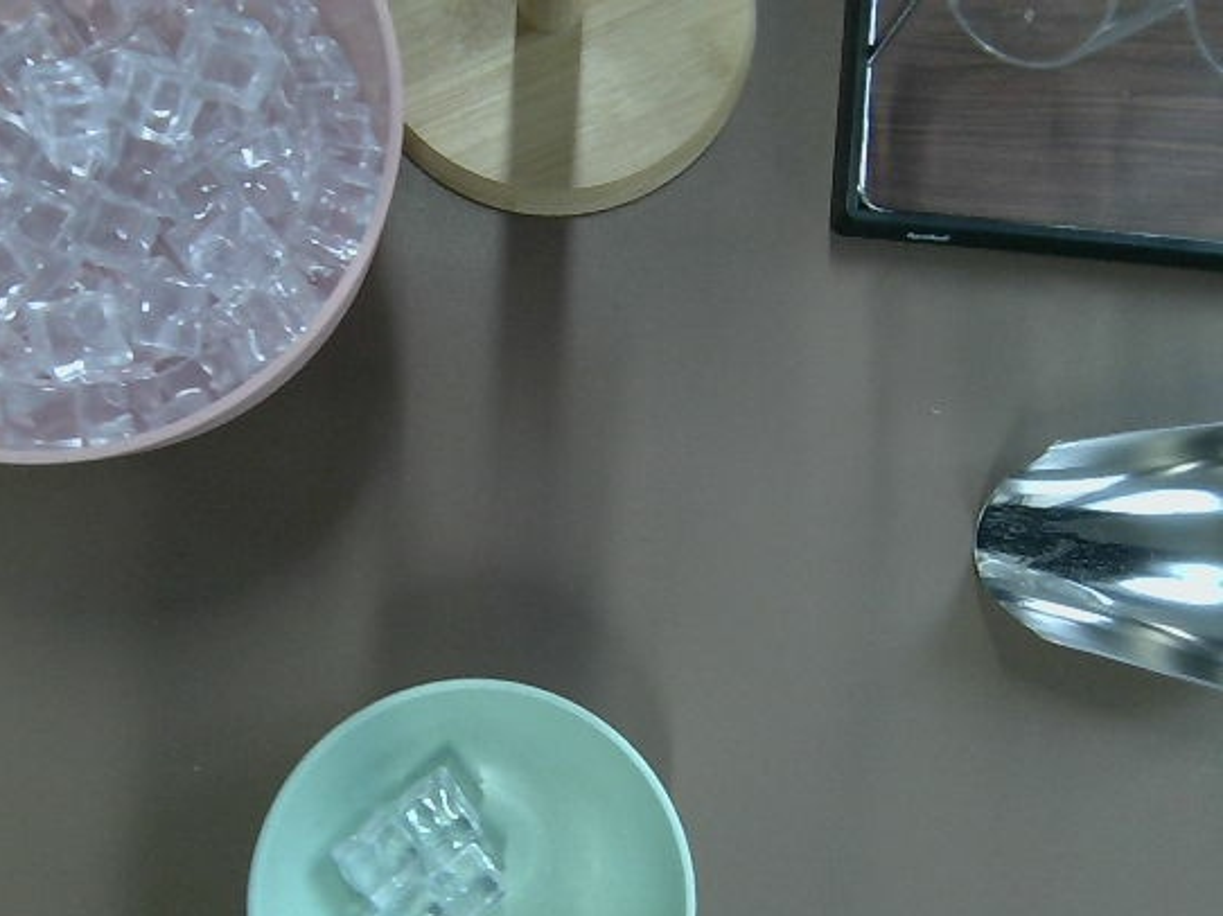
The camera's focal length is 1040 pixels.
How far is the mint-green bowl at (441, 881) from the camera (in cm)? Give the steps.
True size ≈ 13.4 cm
Endpoints: (249, 881), (693, 881)
Size in the image = 693 - 249 = 444 px
Distance = focal length × true size / size in the image = 1040 × 13.4 / 444 = 31.4 cm
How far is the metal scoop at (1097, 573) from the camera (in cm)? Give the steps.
True size ≈ 7.3 cm
Endpoints: (1097, 438), (1097, 655)
Size in the image = 655 - 438 = 217 px
Distance = focal length × true size / size in the image = 1040 × 7.3 / 217 = 35.0 cm
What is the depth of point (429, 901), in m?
0.341
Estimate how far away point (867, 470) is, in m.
0.366
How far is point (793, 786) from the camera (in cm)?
35.8
